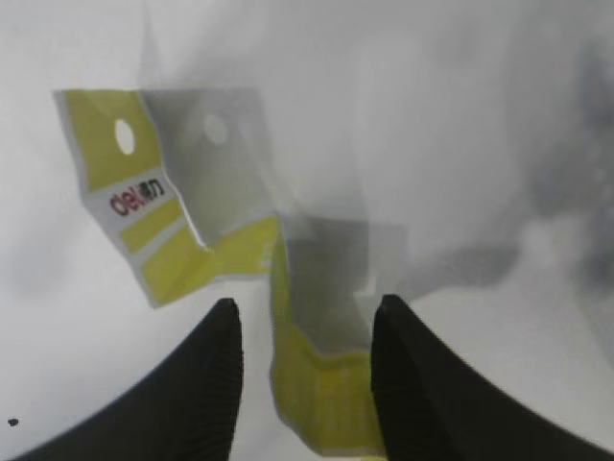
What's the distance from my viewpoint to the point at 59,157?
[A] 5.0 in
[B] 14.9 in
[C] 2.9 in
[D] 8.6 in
A

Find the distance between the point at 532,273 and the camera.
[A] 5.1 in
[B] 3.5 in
A

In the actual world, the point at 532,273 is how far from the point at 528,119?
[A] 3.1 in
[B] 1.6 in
B

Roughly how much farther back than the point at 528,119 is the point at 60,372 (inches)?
1.0 in

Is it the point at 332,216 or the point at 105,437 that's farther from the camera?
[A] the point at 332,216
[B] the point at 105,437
A

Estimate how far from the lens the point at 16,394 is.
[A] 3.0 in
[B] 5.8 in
B

